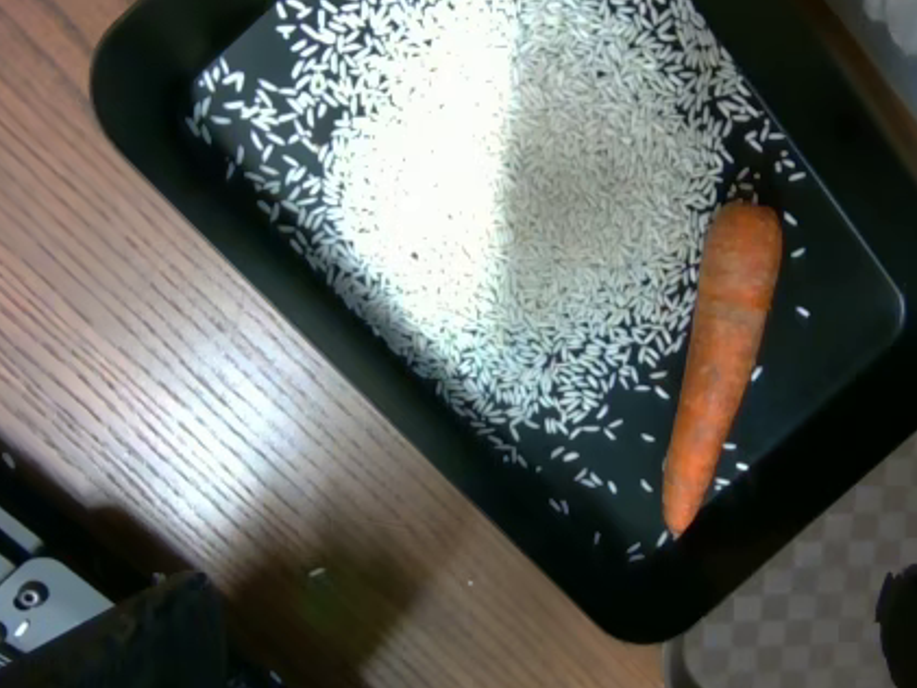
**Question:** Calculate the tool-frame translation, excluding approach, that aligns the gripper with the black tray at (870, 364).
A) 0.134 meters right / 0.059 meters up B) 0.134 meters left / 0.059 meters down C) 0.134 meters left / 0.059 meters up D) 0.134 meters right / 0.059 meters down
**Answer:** D

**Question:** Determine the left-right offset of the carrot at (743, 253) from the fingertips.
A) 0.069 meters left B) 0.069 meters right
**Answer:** B

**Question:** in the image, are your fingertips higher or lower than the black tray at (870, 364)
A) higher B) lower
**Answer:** B

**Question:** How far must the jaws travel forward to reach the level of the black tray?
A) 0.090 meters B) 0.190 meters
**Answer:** B

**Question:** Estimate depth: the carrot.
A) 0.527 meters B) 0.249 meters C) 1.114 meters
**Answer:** B

